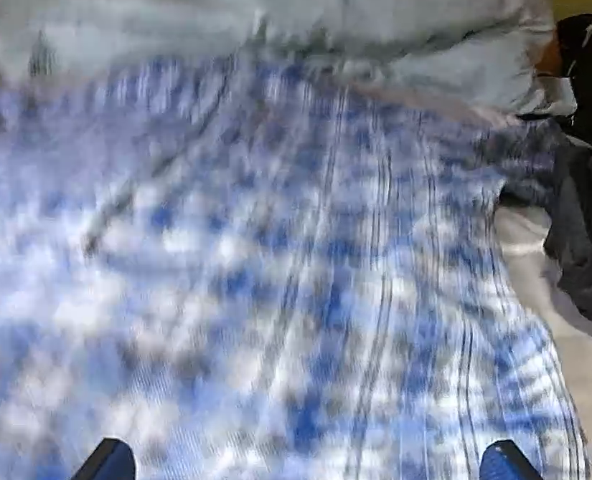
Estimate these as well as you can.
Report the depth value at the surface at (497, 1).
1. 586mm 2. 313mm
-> 1.
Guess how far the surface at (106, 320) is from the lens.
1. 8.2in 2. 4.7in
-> 1.
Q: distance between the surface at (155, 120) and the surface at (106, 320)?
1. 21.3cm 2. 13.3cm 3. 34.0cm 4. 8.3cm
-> 3.
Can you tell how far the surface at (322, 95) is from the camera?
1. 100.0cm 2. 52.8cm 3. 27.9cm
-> 2.
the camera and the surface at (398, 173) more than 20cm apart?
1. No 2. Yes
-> 2.
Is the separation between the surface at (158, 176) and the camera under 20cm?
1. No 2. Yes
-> 1.
